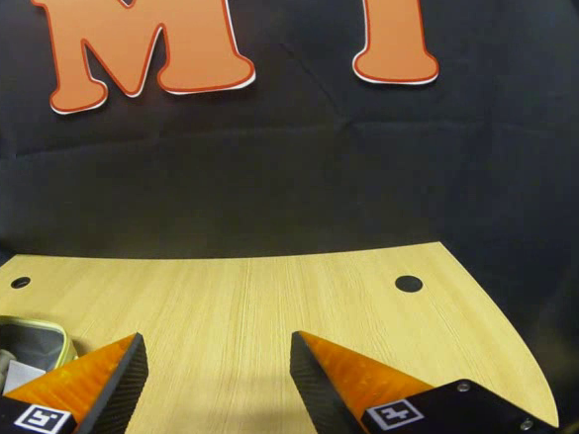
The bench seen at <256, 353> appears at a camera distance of 43.1 centimetres.
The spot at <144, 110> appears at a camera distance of 44.6 centimetres.
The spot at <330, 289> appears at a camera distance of 57.2 centimetres.
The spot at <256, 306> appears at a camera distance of 52.8 centimetres.
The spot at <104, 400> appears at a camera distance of 7.9 centimetres.
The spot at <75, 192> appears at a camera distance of 52.2 centimetres.
